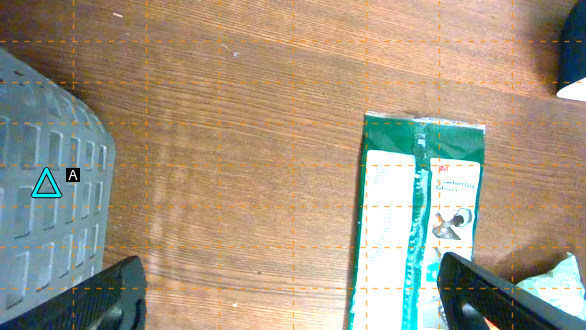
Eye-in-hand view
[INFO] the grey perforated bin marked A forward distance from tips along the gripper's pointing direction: 96 mm
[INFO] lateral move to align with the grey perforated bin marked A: left 160 mm
